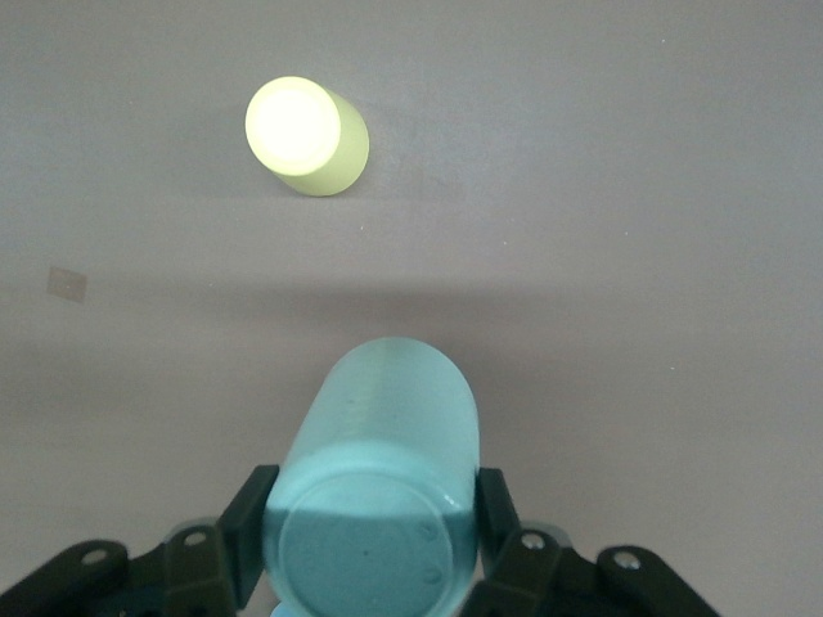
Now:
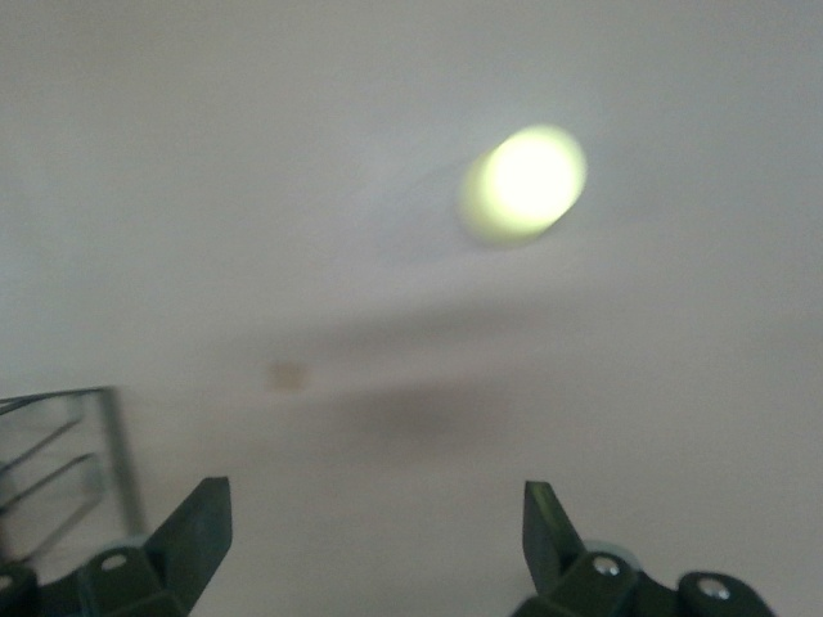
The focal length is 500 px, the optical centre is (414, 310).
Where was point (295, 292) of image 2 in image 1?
[82, 200]
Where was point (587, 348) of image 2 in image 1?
[364, 315]
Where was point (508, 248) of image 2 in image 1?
[302, 200]
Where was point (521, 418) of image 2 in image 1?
[291, 370]
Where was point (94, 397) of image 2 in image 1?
out of view
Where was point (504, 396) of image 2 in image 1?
[278, 346]
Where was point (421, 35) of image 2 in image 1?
out of view
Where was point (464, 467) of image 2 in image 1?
[230, 407]
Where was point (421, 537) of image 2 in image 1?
[179, 468]
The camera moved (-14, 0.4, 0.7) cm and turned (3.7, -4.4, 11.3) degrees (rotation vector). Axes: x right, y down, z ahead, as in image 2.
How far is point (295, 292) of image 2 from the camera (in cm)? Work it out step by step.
Same point in image 1: (82, 200)
Lens distortion: small
With the camera's turn undone = (82, 200) rotated by (-3.7, 4.4, -11.3) degrees = (126, 297)
Shift in x = 126 - 295 = -169 px
Pixels from centre = 126 - 414 = -288 px
Depth = (focal length * move right - pixels from centre * move ahead) / shift = (500 * (-14) - (-288) * 0.7) / (-169) = (-7000 - (-201.6)) / (-169) = -6798.4 / (-169) = 40.2 cm
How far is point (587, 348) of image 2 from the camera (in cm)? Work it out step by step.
Same point in image 1: (364, 315)
Lens distortion: small
With the camera's turn undone = (364, 315) rotated by (-3.7, 4.4, -11.3) degrees = (407, 353)
Shift in x = 407 - 587 = -180 px
Pixels from centre = 407 - 414 = -7 px
Depth = (focal length * move right - pixels from centre * move ahead) / shift = (500 * (-14) - (-7) * 0.7) / (-180) = (-7000 - (-4.9)) / (-180) = -6995.1 / (-180) = 38.9 cm
